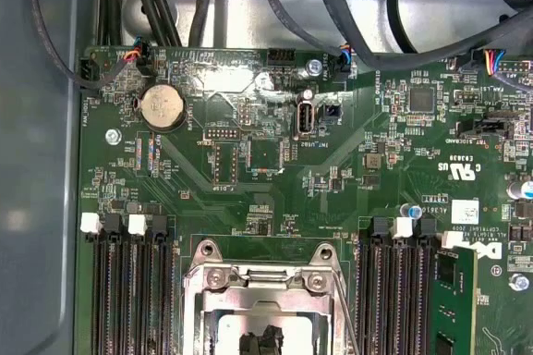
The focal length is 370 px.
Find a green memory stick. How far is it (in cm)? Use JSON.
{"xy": [450, 333], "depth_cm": 15.4}
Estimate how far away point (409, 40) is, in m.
0.188
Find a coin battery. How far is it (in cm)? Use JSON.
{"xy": [162, 107], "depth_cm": 16.9}
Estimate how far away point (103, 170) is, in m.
0.175
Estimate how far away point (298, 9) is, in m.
0.189
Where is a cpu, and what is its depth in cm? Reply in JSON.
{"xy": [226, 336], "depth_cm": 16.5}
